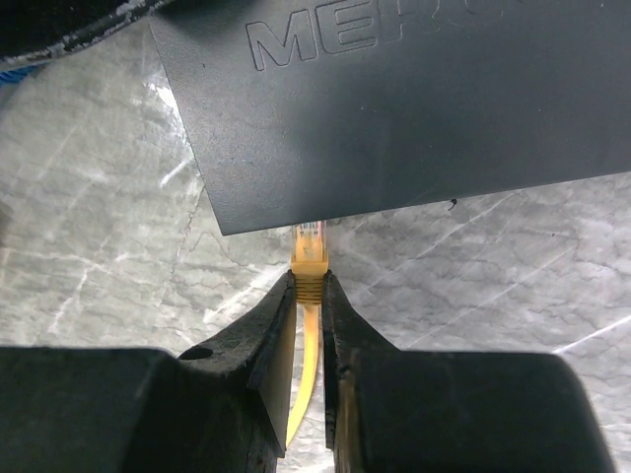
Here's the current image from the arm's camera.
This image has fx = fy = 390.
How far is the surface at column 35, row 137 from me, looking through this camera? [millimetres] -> about 140 mm
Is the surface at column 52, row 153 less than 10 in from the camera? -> yes
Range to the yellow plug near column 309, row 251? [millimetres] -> about 141 mm
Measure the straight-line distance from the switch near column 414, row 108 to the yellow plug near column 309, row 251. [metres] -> about 0.063 m
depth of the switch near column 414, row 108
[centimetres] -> about 10.1 cm
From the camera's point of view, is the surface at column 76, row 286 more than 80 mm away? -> yes
